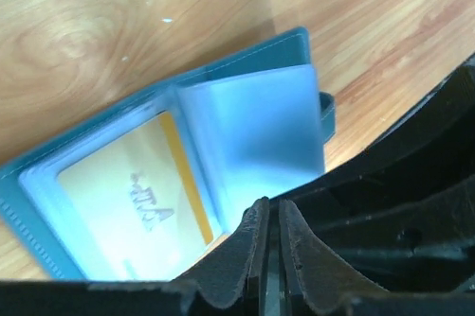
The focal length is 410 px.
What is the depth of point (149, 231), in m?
0.20
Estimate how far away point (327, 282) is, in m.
0.08
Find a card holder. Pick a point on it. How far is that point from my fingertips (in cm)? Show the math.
Where the fingertips would meet: pixel (273, 209), depth ≈ 14.9 cm
Card holder: pixel (229, 123), depth ≈ 19.4 cm
Ahead = object depth − fingertip depth = 19.4 − 14.9 = 4.5 cm
Right of the fingertips ≈ -2.1 cm
Down from the fingertips ≈ -3.5 cm
Total distance = √(ahead² + right² + down²) = √(4.5² + (-2.1)² + (-3.5)²) = 6.1 cm
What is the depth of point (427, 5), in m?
0.33
